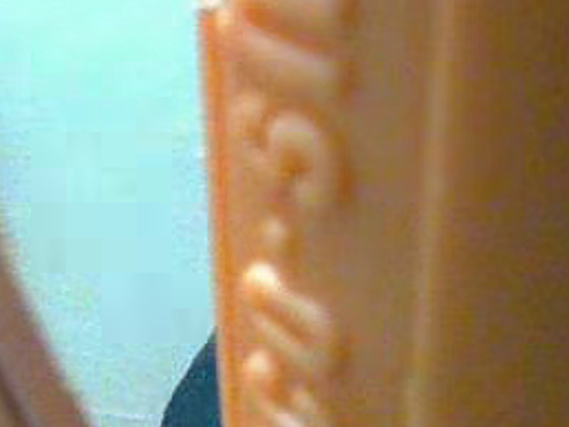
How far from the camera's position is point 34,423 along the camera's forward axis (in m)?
0.556

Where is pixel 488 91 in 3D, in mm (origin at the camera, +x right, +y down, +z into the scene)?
(11, -6, 46)

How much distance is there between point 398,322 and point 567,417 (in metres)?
0.012

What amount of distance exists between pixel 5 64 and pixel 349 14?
16.88 inches

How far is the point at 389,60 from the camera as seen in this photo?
48 mm

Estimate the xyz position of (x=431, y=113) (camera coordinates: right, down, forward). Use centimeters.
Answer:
(0.8, -0.5, 4.8)

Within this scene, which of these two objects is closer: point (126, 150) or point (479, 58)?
point (479, 58)

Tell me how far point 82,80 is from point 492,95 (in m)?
0.443

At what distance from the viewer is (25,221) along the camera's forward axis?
1.611 feet

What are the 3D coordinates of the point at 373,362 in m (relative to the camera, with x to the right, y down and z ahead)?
(0.006, 0.009, 0.057)

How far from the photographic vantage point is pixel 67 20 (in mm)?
451

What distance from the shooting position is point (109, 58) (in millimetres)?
470

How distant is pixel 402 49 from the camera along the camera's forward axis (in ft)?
0.156

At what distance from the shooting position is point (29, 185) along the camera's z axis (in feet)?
1.584

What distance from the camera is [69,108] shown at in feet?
1.549

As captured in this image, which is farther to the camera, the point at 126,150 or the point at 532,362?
the point at 126,150

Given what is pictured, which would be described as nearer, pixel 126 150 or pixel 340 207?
pixel 340 207

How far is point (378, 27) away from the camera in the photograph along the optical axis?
0.158ft

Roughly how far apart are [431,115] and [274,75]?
0.010 metres
